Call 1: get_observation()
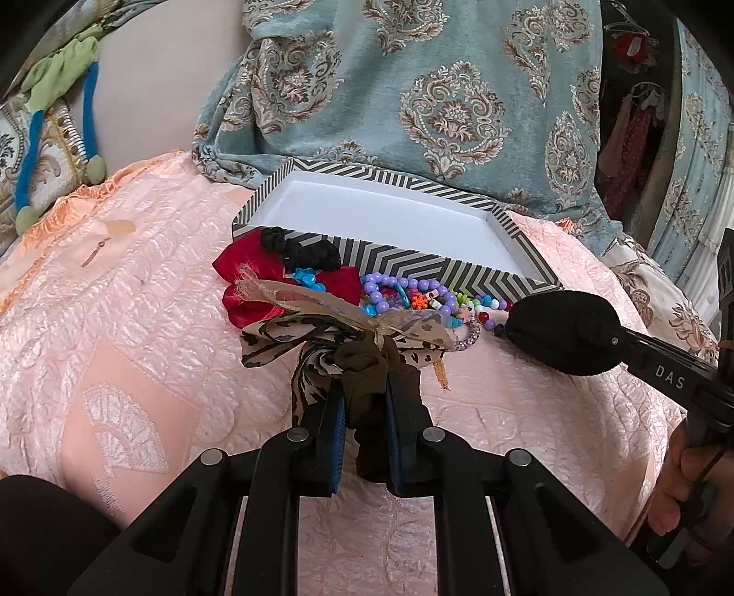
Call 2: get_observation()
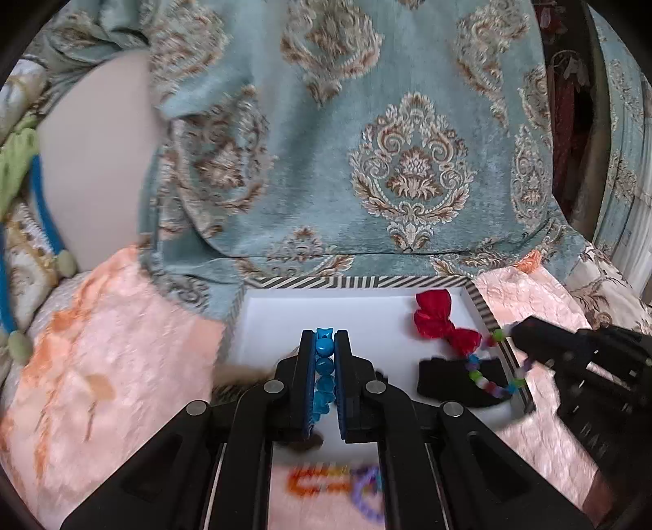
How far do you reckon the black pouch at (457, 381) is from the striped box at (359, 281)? 18.0cm
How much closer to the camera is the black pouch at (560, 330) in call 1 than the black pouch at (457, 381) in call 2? 4.8cm
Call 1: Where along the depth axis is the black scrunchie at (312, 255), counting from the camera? 20.5cm
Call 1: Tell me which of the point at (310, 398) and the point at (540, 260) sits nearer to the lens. the point at (310, 398)
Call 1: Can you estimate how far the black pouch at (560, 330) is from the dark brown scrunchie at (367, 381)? 15.2cm
